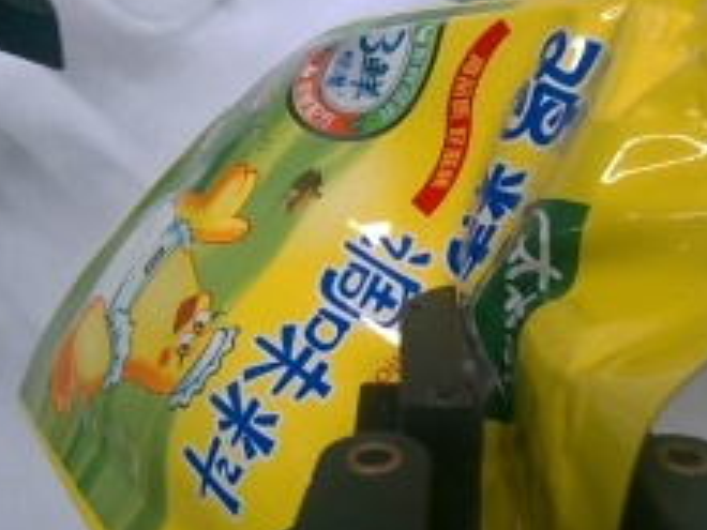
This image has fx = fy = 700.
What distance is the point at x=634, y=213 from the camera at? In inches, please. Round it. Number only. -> 3
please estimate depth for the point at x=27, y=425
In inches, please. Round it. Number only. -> 8
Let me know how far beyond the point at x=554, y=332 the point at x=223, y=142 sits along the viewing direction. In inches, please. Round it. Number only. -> 4
